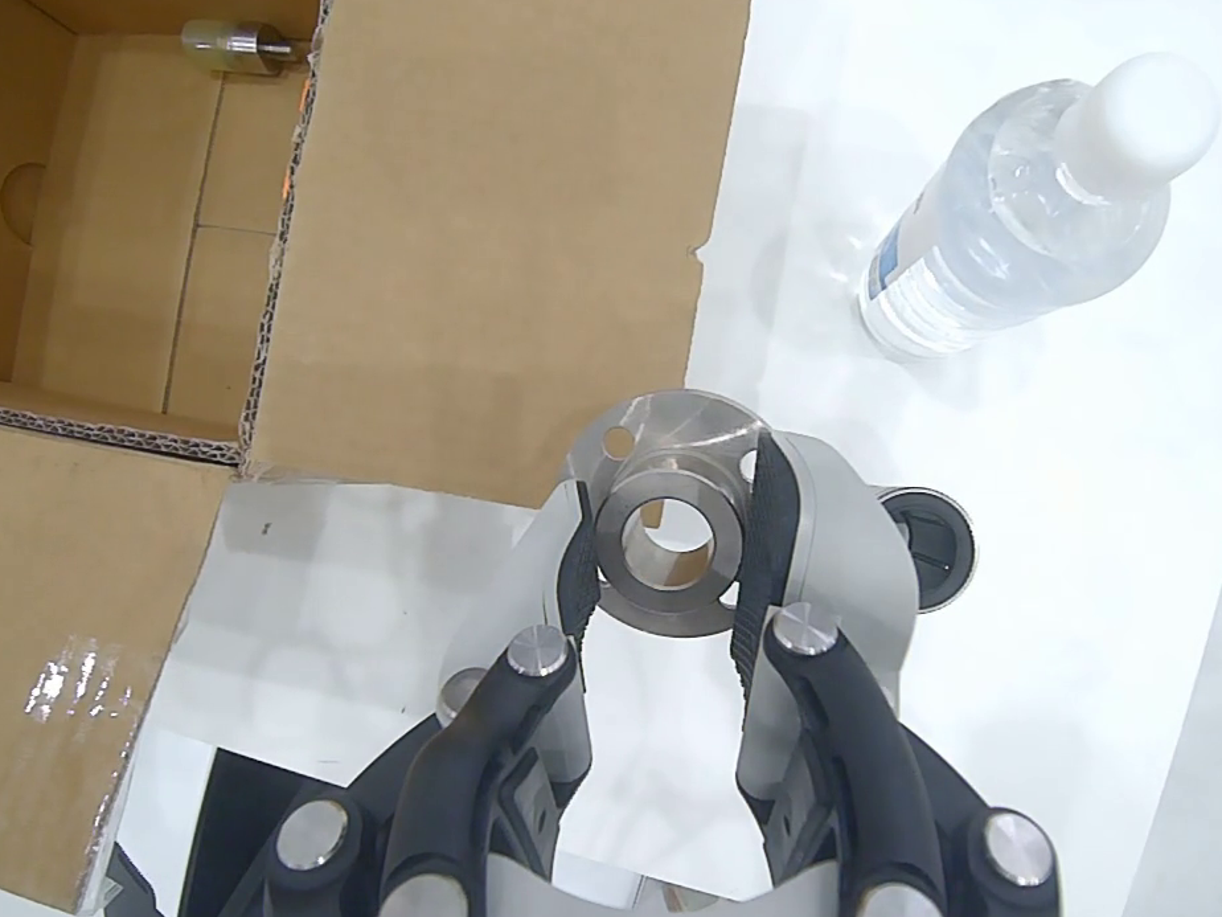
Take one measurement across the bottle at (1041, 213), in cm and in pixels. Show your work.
Actual span ≈ 6.4 cm
Opposite edges: (999, 102), (1076, 303)
Span in pixels = √((1076 − 999)² + (303 − 102)²) = 215 px
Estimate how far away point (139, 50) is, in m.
0.363
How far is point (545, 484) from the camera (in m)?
0.190
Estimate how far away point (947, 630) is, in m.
0.322
